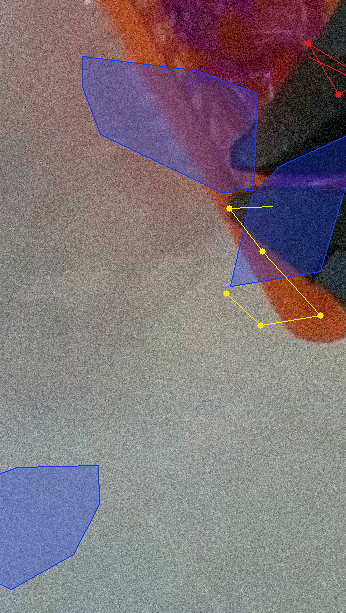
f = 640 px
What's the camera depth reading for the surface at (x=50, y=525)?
15.1 cm
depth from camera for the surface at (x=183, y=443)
16.4 cm
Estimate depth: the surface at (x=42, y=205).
13.8 cm
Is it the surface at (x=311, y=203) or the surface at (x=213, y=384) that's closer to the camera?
the surface at (x=311, y=203)
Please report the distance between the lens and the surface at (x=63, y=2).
13.3 cm
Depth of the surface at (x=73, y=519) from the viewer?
15.4 cm
